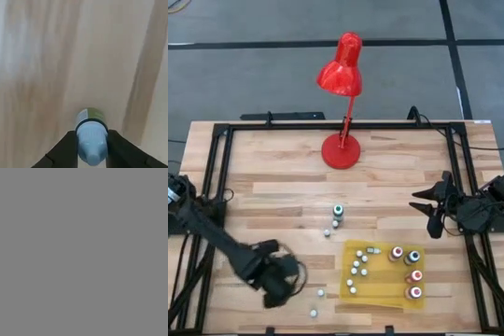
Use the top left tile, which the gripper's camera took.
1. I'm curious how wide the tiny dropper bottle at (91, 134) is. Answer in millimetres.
15 mm
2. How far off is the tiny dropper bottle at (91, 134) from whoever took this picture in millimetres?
97 mm
